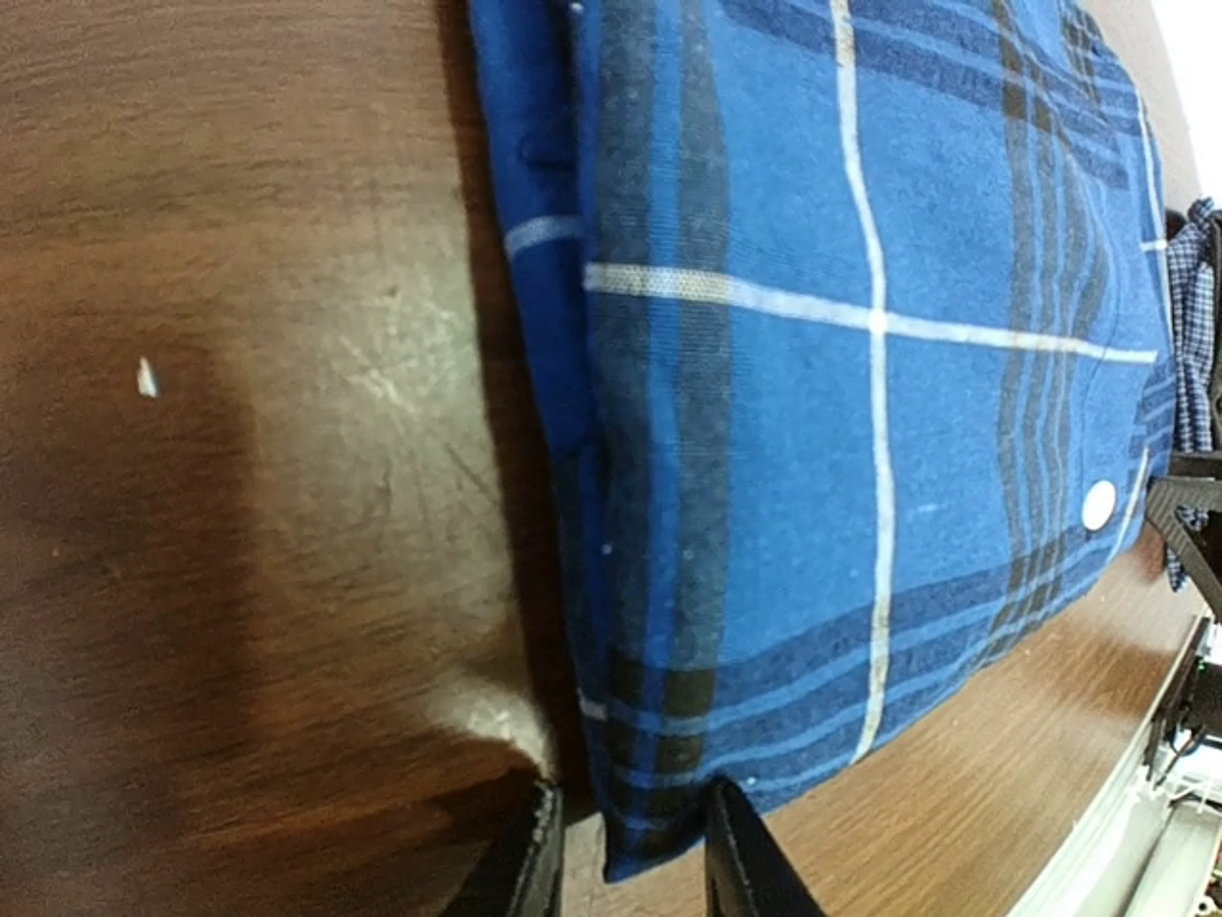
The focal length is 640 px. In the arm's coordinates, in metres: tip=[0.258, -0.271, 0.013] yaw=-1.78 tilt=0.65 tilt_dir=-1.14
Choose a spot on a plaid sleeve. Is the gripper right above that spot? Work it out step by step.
Plaid sleeve: at (854, 367)
Where the gripper would land: (634, 810)
Offset right in the image ≈ 0.027 m
Offset up in the image ≈ 0.069 m
Image right, in the arm's axes = (cos(yaw), sin(yaw)) = (cos(-1.78), sin(-1.78)) = (-0.208, -0.978)
Image up, in the arm's axes = (-sin(yaw), cos(yaw)) = (0.978, -0.208)
Move = offset right × image right + offset up × image up = 0.027 × (-0.208, -0.978) + 0.069 × (0.978, -0.208) = (0.062, -0.041) m
Goal = tip + move = (0.258, -0.271) + (0.062, -0.041) = (0.320, -0.312) m
Distance to move = √(0.062² + (-0.041)²) = 0.074 m
Lined up (within 0.02 m)? 0.074 ≥ 0.02, so no
